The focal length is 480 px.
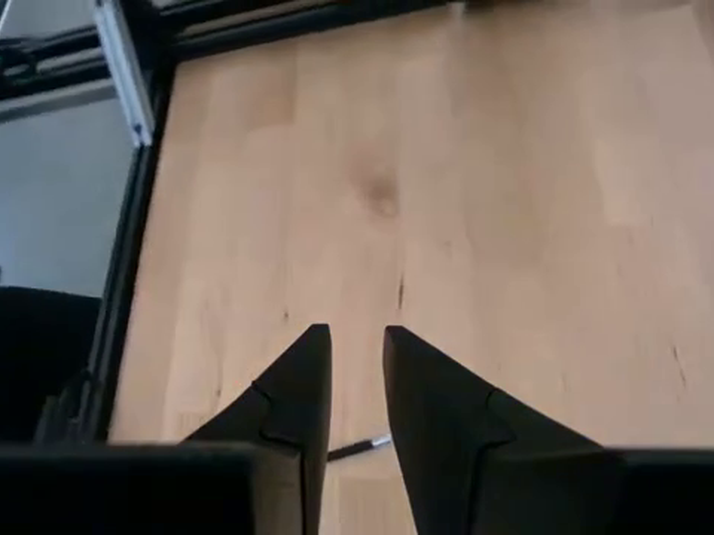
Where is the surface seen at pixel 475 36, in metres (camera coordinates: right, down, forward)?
(0.103, -0.204, 0.432)

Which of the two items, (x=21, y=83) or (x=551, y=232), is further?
(x=21, y=83)

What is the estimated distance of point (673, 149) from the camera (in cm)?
35.7

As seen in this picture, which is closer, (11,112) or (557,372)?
(557,372)

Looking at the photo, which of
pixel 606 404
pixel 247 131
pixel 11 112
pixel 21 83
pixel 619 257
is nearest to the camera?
pixel 606 404

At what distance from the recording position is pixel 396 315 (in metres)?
0.352

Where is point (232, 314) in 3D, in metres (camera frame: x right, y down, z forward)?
(-0.100, 0.037, 0.381)

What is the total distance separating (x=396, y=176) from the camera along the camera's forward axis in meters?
0.396

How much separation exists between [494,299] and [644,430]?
11.3 centimetres

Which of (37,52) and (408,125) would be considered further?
(37,52)

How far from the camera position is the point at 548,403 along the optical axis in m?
0.312

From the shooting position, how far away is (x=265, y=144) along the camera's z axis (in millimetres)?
438

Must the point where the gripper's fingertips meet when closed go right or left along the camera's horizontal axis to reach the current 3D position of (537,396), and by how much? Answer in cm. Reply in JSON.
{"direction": "right", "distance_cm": 11.2}

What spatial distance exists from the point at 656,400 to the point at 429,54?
322mm

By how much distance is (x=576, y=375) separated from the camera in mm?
314

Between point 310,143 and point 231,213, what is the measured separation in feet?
0.307

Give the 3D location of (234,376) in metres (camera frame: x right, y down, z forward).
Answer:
(-0.094, 0.083, 0.361)

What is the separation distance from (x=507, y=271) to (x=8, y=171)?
6.705 feet

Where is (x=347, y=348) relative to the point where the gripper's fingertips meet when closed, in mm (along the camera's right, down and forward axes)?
(-9, 41, 241)

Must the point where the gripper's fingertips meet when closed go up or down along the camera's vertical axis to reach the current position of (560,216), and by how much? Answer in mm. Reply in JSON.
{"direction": "up", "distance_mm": 54}

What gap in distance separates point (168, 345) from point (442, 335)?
217 millimetres

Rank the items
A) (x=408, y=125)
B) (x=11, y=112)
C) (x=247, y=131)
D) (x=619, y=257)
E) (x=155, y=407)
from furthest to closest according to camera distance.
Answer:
(x=11, y=112)
(x=247, y=131)
(x=408, y=125)
(x=155, y=407)
(x=619, y=257)

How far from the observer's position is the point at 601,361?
0.315 metres

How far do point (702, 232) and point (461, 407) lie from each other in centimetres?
33.8

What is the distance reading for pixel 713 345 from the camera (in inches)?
12.04

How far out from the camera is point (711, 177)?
0.344 metres

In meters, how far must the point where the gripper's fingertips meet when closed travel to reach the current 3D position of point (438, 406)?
0.037
